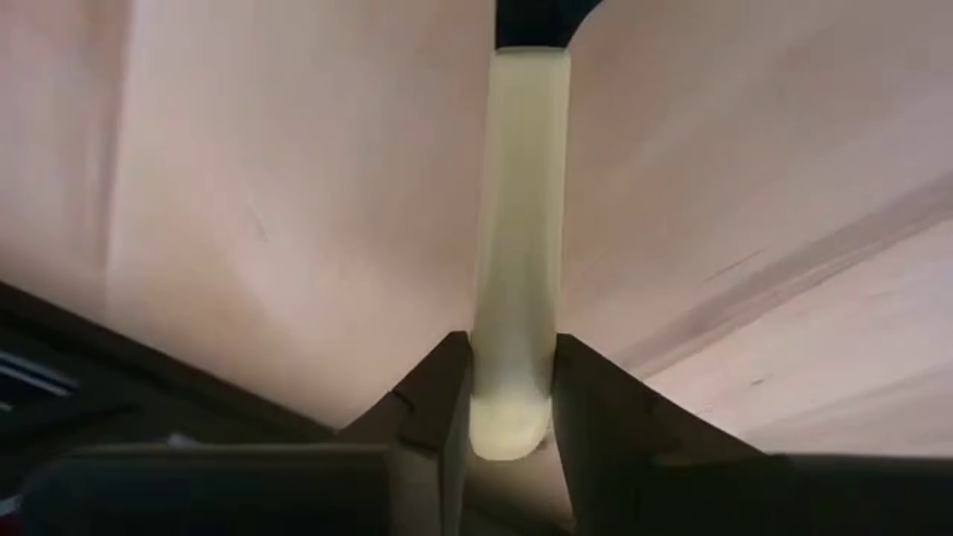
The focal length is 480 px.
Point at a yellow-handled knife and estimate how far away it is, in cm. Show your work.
Pixel: (521, 194)
Edge pixels: (479, 224), (561, 232)
Apparent size = √((561 - 479)² + (232 - 224)²) = 82 px
True size ≈ 1.5 cm
Distance = focal length × true size / apparent size = 480 × 1.5 / 82 = 8.8 cm
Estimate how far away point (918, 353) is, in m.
0.113
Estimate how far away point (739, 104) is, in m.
0.081
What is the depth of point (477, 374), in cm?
9.6
